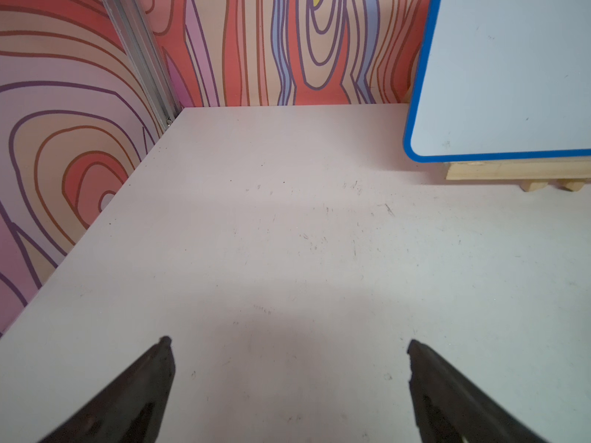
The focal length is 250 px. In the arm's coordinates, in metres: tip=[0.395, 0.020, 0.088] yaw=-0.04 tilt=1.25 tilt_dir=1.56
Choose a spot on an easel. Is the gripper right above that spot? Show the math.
Easel: pixel (570, 170)
Spot straight below the gripper: (296, 401)
Offset right in the picture ≈ 0.227 m
Offset up in the picture ≈ 0.134 m
Picture right, in the arm's axes = (cos(yaw), sin(yaw)) = (cos(-0.04), sin(-0.04)) = (0.999, -0.040)
Picture up, in the arm's axes = (-sin(yaw), cos(yaw)) = (0.040, 0.999)
Move = offset right * picture right + offset up * picture up = 0.227 * (0.999, -0.040) + 0.134 * (0.040, 0.999) = (0.232, 0.125) m
Target = tip + move = (0.395, 0.020) + (0.232, 0.125) = (0.627, 0.145) m
Distance to move = sqrt(0.232^2 + 0.125^2) = 0.264 m
Lined up (within 0.02 m)? 0.264 >= 0.02, so no
